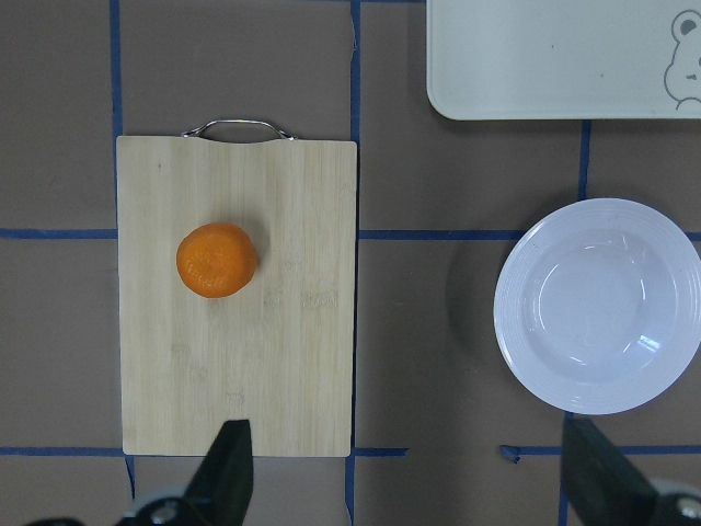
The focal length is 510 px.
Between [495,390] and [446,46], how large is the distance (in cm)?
36.5

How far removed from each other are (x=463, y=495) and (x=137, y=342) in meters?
0.392

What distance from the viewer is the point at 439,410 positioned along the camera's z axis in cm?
55.4

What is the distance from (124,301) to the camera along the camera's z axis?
526 millimetres

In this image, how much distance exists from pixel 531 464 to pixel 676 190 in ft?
1.098

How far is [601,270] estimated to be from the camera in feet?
1.753

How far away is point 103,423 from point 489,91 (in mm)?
536

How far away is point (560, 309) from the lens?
0.537 metres

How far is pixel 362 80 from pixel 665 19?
0.317 metres

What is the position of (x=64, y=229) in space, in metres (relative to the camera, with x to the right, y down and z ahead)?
(-0.299, -0.037, 0.525)

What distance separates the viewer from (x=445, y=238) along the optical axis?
1.757 feet

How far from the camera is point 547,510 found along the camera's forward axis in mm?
569

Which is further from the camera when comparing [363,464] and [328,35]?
[363,464]

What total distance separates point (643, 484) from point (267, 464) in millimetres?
499

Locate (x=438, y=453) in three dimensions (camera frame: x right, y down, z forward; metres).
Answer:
(0.094, 0.207, 0.559)

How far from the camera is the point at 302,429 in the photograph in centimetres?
54.3

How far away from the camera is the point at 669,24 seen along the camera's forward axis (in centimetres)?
51.7

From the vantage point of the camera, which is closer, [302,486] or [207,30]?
[207,30]

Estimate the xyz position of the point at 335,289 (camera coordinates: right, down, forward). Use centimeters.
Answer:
(-1.8, 2.6, 52.9)

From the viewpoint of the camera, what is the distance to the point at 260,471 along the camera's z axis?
1.819 feet
